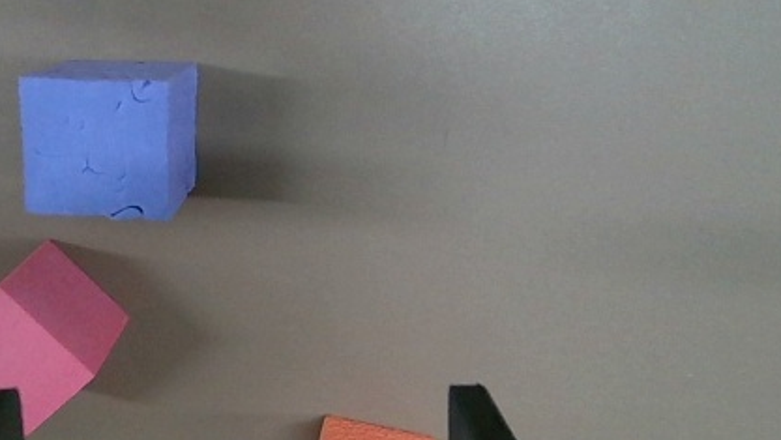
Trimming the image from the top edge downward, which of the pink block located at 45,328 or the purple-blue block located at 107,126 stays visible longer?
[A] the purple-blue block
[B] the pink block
[B] the pink block
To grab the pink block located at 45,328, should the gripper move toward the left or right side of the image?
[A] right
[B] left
[B] left
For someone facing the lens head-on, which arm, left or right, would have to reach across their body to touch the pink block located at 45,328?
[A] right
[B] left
[B] left
